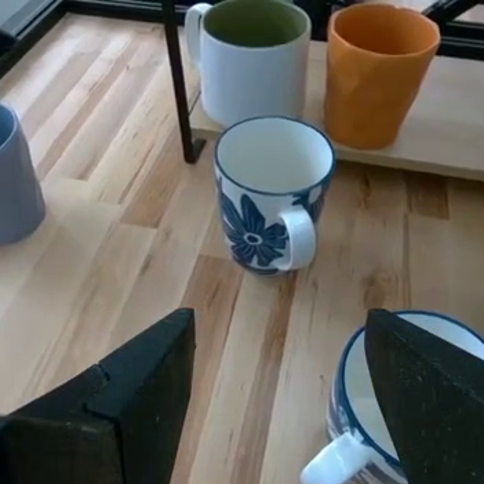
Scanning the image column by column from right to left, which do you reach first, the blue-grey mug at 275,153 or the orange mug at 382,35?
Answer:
the orange mug
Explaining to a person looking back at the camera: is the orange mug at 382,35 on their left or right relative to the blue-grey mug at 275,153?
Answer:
left
